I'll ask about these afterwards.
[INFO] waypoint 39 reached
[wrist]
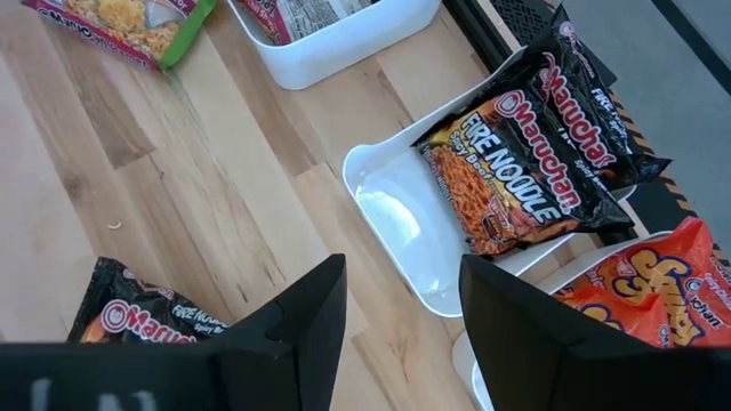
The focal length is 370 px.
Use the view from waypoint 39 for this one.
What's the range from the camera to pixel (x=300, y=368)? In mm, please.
Maybe 62 millimetres.
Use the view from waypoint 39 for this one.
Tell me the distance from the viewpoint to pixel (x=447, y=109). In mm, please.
Depth: 310 millimetres.
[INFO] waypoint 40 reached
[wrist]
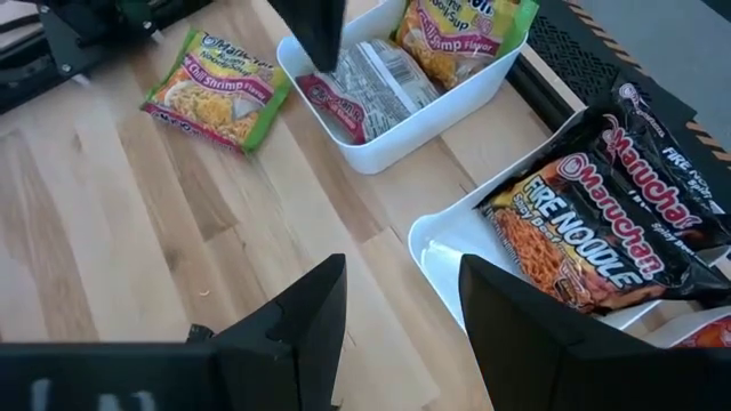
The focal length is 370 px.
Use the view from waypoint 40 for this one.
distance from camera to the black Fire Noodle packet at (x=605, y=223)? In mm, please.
That's 258 millimetres.
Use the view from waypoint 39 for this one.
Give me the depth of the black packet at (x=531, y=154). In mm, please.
The black packet at (x=531, y=154) sits about 269 millimetres away.
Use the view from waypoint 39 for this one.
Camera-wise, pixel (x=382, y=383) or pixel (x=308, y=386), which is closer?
Looks like pixel (x=308, y=386).
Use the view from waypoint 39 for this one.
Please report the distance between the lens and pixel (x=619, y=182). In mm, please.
Approximately 260 millimetres.
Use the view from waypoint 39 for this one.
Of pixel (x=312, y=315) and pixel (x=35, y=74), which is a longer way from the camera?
Pixel (x=35, y=74), I'd say.
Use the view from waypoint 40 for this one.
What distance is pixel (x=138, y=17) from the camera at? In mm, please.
Roughly 435 millimetres from the viewpoint.
